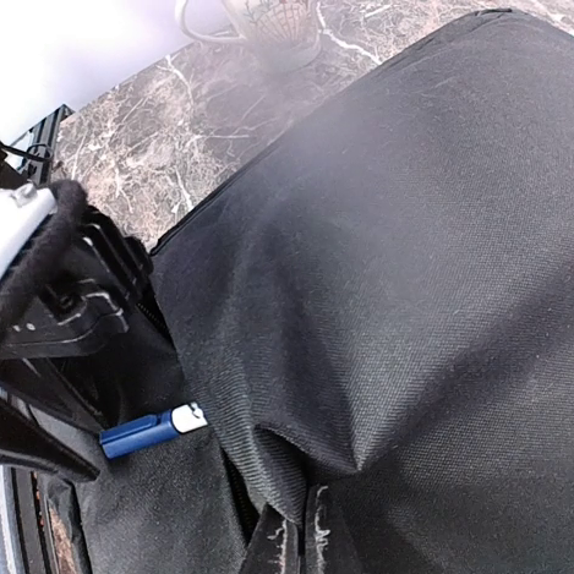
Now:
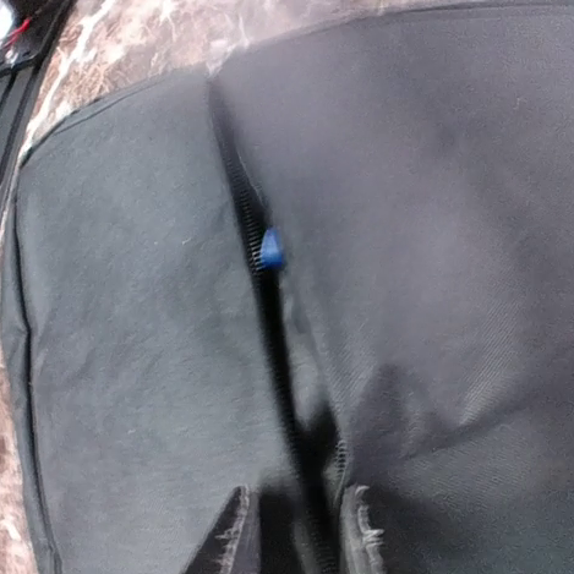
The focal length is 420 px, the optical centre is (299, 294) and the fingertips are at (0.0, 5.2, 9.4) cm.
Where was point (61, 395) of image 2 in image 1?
[106, 527]
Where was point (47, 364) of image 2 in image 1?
[91, 507]
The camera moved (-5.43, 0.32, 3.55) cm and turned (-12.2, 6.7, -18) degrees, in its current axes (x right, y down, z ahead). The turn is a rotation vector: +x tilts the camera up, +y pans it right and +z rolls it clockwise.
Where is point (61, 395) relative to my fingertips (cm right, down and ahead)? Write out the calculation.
Same point in image 1: (106, 527)
Lens distortion: too large to triangulate
Estimated depth ~ 13.1 cm
Right of the camera ~ -8.5 cm
Down from the camera ~ 3.6 cm
Offset = (right, down, depth) - fingertips = (-8.5, 3.6, 13.1) - (0.0, 5.2, 9.4) = (-8.5, -1.6, 3.7) cm
Would closing now pinch that exact spot? no
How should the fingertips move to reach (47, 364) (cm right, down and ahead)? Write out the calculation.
Same point in image 1: (91, 507)
Lens distortion: too large to triangulate
Estimated depth ~ 13.7 cm
Right of the camera ~ -9.5 cm
Down from the camera ~ 2.6 cm
Offset = (right, down, depth) - fingertips = (-9.5, 2.6, 13.7) - (0.0, 5.2, 9.4) = (-9.5, -2.6, 4.3) cm
Would closing now pinch that exact spot? no
